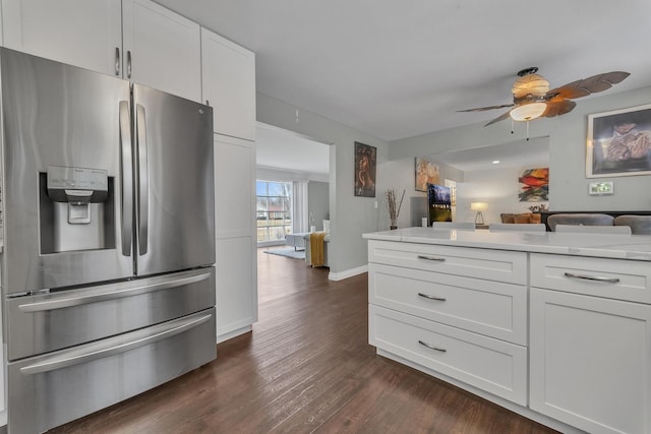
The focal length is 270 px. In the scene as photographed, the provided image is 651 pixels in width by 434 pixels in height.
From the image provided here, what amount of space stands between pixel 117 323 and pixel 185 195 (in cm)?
76

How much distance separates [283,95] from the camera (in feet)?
10.5

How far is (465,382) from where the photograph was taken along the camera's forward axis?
1.49 meters

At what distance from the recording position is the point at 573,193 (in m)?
3.52

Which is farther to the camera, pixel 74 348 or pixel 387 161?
pixel 387 161

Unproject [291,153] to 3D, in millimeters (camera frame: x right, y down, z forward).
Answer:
(-806, -1492, 6340)

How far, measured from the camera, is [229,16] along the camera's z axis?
6.25 ft

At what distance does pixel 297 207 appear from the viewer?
371 inches

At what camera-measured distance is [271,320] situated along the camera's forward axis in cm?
257

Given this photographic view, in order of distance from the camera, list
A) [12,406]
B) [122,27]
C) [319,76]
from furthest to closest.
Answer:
[319,76]
[122,27]
[12,406]

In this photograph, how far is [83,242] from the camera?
1360 millimetres

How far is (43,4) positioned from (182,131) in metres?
0.83

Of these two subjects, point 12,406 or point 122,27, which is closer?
point 12,406

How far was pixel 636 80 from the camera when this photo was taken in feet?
9.55

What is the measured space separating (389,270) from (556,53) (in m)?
2.51

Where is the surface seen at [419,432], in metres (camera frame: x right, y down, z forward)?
(0.44, 1.01, 1.26)

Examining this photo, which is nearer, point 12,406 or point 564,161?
point 12,406

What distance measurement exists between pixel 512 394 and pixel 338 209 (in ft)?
10.2

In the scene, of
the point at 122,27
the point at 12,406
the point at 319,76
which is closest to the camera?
the point at 12,406

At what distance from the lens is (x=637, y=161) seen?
3113mm

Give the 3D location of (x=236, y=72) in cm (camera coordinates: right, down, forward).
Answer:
(-73, -118, 219)

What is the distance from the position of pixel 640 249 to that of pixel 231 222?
2269mm

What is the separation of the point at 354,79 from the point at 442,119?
1955 mm
